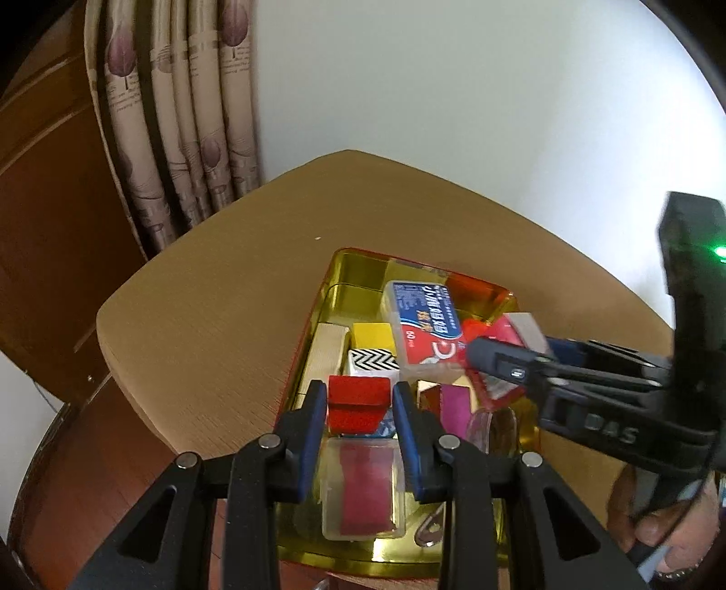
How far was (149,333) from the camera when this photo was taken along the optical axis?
0.230 meters

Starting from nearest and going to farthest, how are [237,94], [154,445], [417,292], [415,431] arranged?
[415,431] → [417,292] → [237,94] → [154,445]

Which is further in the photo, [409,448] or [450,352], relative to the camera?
[450,352]

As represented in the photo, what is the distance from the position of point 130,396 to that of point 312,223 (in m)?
0.308

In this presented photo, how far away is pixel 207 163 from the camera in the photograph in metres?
0.601

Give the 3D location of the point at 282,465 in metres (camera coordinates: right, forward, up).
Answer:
(-0.022, 0.069, -0.045)

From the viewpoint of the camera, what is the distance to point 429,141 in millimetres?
486

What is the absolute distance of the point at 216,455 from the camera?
0.174 meters

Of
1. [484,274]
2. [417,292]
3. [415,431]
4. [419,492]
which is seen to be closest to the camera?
[419,492]

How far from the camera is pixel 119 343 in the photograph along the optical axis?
0.710 ft

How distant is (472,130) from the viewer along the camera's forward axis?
42.7cm

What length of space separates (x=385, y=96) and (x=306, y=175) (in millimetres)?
256

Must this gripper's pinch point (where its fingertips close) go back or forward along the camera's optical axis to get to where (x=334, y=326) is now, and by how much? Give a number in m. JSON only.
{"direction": "forward", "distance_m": 0.096}

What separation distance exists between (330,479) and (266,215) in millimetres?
339

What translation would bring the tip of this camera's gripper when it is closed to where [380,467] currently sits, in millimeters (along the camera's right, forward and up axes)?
(15, 35, -70)

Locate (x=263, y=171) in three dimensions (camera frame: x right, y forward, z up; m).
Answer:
(-0.299, 0.767, 0.438)

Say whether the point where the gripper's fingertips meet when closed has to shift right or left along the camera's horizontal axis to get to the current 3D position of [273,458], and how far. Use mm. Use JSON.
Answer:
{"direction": "left", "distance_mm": 24}

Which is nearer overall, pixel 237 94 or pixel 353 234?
pixel 353 234

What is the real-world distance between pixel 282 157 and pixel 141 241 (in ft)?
1.529

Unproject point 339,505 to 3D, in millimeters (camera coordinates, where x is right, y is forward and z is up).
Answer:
(-12, 149, -127)

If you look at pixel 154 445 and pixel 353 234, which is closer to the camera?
pixel 353 234

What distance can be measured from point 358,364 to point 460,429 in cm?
9.4

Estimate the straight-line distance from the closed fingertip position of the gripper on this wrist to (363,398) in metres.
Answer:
0.009

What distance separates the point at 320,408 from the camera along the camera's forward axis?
10.0cm

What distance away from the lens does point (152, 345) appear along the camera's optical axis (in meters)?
0.222

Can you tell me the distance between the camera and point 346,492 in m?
0.155
